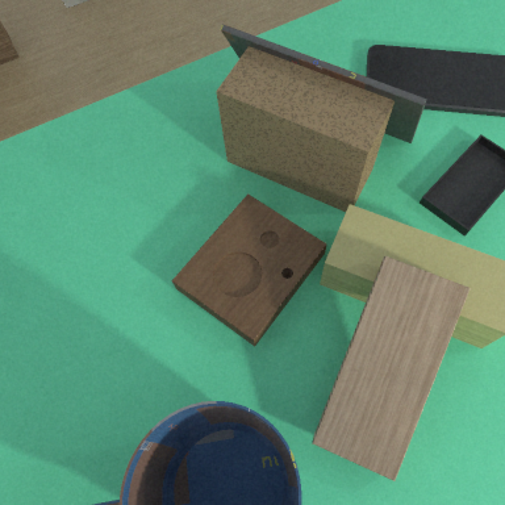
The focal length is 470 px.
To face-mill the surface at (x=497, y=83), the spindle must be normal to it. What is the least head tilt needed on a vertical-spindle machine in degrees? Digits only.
0
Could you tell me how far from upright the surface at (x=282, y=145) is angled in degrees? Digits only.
0
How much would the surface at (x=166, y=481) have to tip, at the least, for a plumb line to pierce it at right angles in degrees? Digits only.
82
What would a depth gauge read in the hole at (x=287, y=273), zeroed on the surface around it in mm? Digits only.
14
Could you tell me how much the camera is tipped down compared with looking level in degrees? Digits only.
65
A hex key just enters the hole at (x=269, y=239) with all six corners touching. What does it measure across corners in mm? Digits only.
14
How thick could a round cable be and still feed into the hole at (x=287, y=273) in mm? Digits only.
8
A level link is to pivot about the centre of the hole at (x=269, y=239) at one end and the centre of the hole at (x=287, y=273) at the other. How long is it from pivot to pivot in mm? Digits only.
30
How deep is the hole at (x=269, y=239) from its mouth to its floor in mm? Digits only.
4
